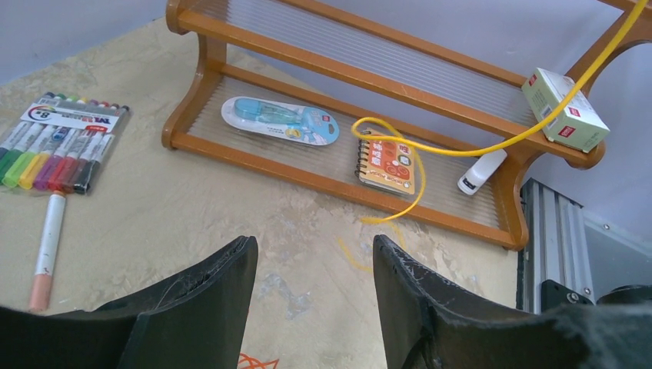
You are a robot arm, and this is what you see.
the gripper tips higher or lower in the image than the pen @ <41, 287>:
higher
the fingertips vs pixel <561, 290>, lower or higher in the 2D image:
higher
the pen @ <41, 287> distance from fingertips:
0.285 m
